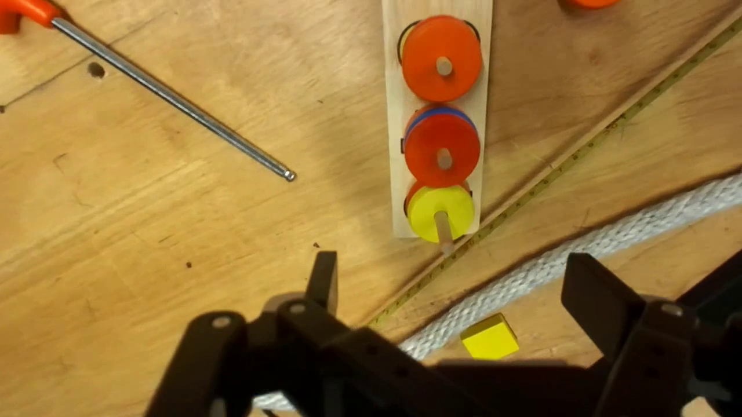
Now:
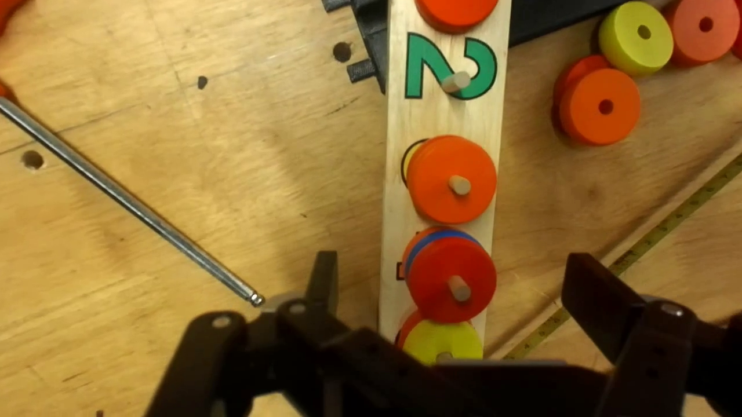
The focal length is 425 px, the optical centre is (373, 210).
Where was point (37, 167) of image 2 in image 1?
[101, 76]
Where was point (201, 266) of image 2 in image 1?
[242, 151]
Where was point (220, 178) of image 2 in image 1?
[246, 73]
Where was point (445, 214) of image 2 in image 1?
[434, 94]
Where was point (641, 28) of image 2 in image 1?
out of view
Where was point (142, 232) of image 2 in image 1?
[191, 125]
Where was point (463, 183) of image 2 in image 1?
[445, 65]
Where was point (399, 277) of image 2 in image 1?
[402, 151]
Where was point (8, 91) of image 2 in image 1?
[63, 11]
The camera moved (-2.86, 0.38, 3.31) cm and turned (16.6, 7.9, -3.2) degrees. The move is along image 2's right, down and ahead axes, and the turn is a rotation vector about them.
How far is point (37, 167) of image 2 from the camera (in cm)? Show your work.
Same point in image 1: (101, 76)
Lens distortion: small
Corrected for the turn = (101, 76) rotated by (-16.6, -7.9, 3.2) degrees = (34, 180)
Disparity in y = 180 - 167 = 13 px
Pixels from centre = 180 - 210 = -30 px
Depth = (focal length * move down - pixels from centre * move ahead) / disparity = (425 * 0.38 - (-30) * 3.31) / 13 = (161.5 - (-99.3)) / 13 = 260.8 / 13 = 20.1 cm
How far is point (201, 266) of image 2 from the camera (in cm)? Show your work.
Same point in image 1: (242, 151)
Lens distortion: small
Corrected for the turn = (242, 151) rotated by (-16.6, -7.9, 3.2) degrees = (175, 266)
Disparity in x = 175 - 201 = -26 px
Pixels from centre = 175 - 373 = -198 px
Depth = (focal length * move right - pixels from centre * move ahead) / disparity = (425 * (-2.86) - (-198) * 3.31) / (-26) = (-1215.5 - (-655.38)) / (-26) = -560.12 / (-26) = 21.5 cm
